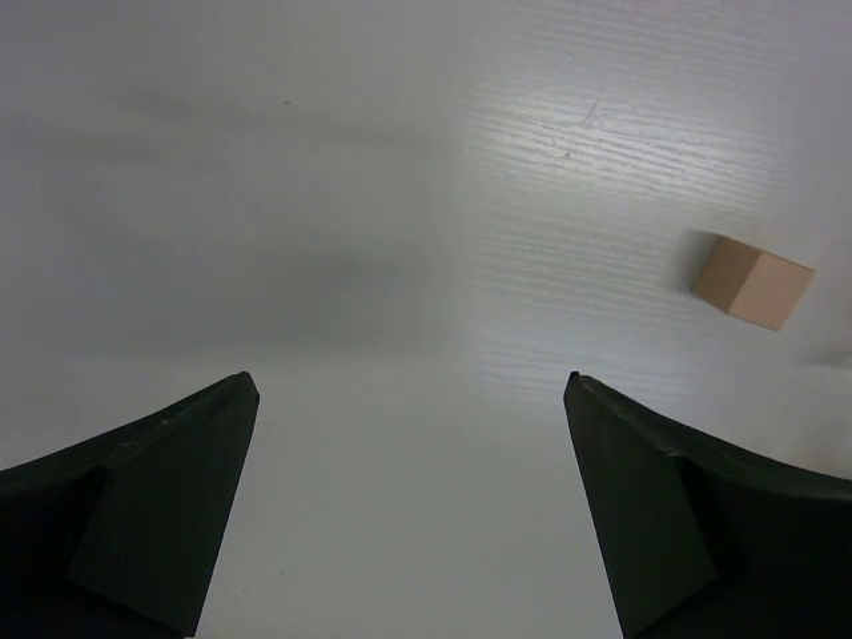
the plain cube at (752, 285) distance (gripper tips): 6.4 inches
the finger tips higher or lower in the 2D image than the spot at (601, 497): higher
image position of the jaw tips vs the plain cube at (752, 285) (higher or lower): lower
